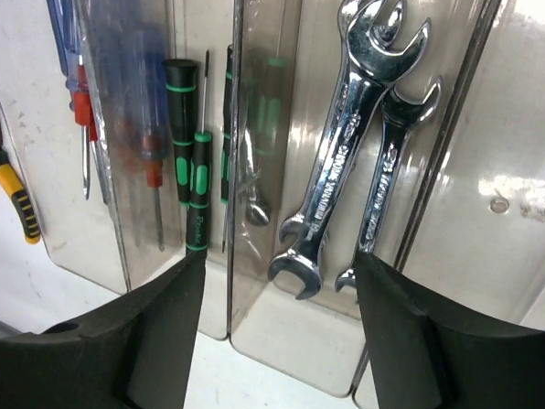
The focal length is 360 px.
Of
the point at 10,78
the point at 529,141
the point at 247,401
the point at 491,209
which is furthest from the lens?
the point at 247,401

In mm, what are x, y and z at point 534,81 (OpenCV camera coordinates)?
(112, -52, 148)

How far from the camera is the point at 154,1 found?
0.650 feet

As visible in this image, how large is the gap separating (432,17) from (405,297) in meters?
0.129

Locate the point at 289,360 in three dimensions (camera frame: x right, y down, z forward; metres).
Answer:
(0.010, 0.093, 0.214)

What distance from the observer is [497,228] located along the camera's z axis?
18.2 centimetres

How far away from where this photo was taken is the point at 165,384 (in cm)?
9.8

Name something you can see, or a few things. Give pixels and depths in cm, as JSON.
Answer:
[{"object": "bins", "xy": [240, 165], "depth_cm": 17.6}]

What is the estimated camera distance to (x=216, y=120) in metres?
0.225

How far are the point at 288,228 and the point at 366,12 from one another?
0.428ft

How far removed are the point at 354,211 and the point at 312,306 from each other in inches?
3.48

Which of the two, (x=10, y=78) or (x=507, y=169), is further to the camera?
(x=10, y=78)

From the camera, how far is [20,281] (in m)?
0.464

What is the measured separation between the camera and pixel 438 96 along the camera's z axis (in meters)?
0.167

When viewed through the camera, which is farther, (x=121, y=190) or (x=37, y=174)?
(x=37, y=174)

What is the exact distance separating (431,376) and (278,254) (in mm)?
178

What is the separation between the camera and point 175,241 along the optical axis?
288mm

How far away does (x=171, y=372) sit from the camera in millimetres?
103
